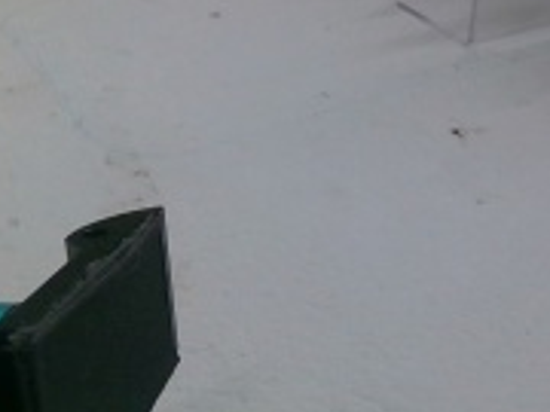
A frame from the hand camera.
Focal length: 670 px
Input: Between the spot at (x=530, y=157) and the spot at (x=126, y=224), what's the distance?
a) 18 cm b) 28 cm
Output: a) 18 cm
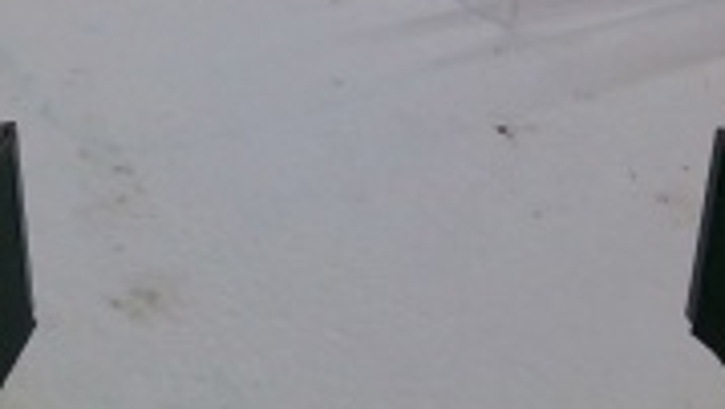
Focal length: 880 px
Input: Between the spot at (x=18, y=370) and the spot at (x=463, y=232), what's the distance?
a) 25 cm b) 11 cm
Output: b) 11 cm
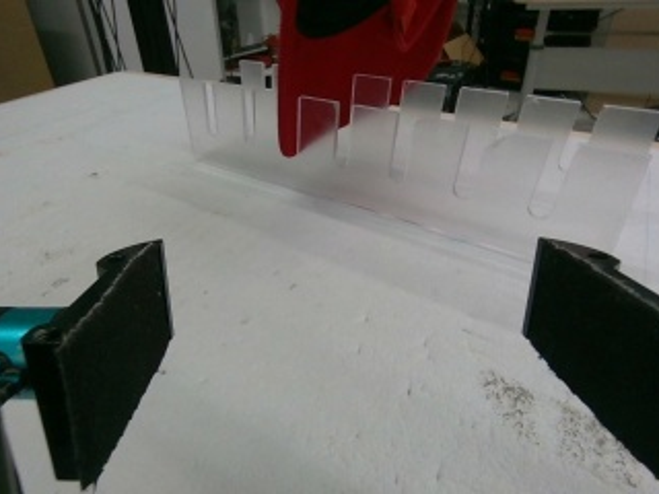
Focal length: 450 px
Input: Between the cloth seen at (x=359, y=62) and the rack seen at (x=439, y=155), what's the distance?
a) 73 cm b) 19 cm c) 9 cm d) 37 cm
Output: c) 9 cm
